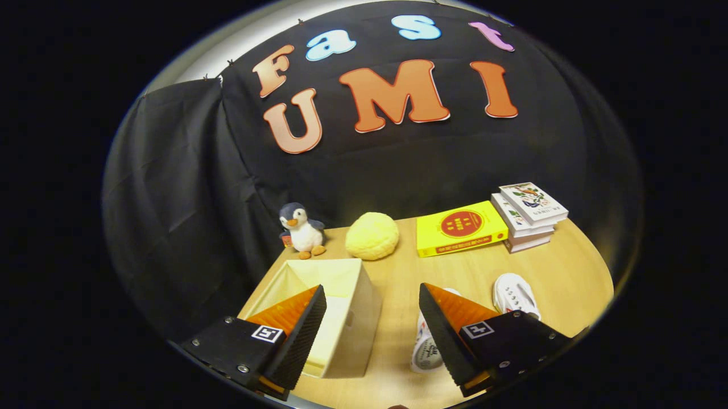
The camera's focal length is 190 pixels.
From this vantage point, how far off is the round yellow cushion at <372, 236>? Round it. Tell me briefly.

About 0.51 meters from the camera.

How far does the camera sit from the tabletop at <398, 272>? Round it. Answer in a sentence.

It's roughly 0.47 meters from the lens.

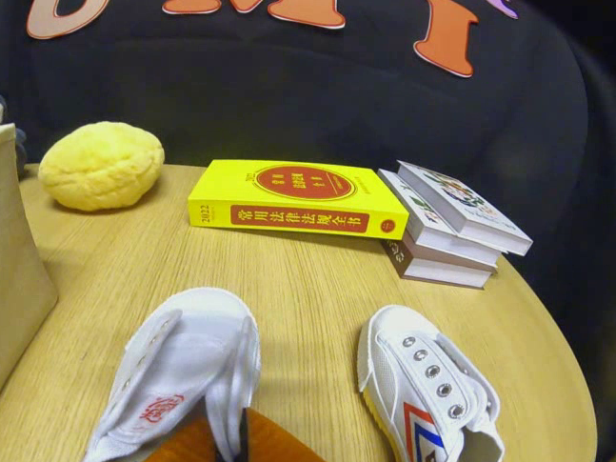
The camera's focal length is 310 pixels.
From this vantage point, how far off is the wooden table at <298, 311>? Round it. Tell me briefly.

About 0.27 meters from the camera.

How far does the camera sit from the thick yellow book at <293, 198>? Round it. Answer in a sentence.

It's roughly 0.36 meters from the lens.

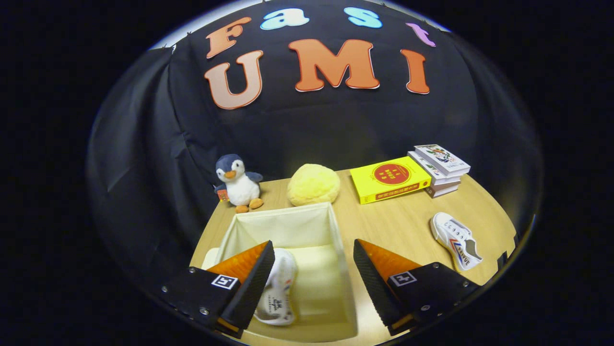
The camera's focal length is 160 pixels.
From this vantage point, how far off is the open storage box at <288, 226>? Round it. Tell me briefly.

About 0.30 meters from the camera.

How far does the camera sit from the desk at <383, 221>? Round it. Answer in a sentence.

It's roughly 0.40 meters from the lens.

